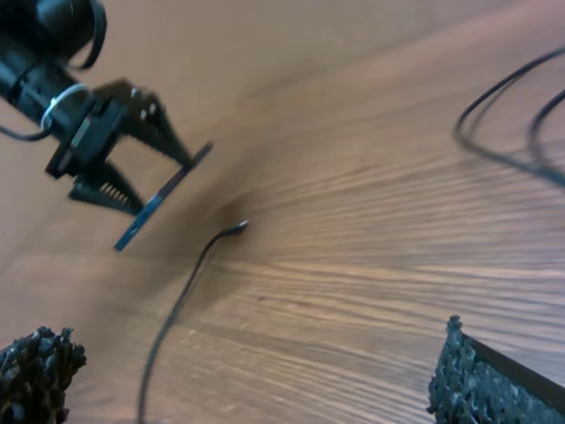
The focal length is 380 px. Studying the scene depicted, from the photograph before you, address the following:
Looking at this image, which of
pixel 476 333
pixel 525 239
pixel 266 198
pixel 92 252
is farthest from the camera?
pixel 92 252

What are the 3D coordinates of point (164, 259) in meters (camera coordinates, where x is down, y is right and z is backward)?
(0.061, -0.152, -0.482)

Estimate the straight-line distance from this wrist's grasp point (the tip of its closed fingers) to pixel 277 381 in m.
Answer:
0.210

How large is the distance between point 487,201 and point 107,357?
40.0cm

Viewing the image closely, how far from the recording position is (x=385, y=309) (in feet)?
0.917

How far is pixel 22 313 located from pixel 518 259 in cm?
69.5

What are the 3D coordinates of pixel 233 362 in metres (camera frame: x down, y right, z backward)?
(0.125, -0.041, -0.317)

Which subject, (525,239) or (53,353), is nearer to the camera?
(53,353)

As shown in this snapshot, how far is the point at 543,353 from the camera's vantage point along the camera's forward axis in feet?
0.703

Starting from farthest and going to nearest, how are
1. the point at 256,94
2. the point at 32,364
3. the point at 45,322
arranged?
1. the point at 256,94
2. the point at 45,322
3. the point at 32,364

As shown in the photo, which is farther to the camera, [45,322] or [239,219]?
[45,322]

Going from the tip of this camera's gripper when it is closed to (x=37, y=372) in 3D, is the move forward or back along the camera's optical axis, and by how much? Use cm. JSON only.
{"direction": "back", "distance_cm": 1.7}

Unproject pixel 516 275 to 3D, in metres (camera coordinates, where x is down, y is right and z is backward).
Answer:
(0.040, 0.147, -0.250)

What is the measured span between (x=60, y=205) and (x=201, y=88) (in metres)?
0.491

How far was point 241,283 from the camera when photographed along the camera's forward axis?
14.81 inches

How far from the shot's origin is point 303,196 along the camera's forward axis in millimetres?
421

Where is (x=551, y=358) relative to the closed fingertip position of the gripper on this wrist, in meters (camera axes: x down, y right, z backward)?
(0.043, 0.149, -0.117)

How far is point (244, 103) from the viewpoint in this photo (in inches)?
27.94

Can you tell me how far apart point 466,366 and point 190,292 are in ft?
1.167

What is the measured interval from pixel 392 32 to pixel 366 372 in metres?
0.468

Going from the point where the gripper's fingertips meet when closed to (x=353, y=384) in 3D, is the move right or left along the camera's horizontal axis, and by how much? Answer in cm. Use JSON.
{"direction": "right", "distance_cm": 5.3}

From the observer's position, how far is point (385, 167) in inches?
15.05

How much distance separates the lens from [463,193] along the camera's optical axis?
0.314 metres

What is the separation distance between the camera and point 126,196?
0.387m

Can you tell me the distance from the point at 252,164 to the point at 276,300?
0.244m

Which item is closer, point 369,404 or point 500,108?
point 369,404

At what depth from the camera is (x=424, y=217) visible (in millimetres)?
317
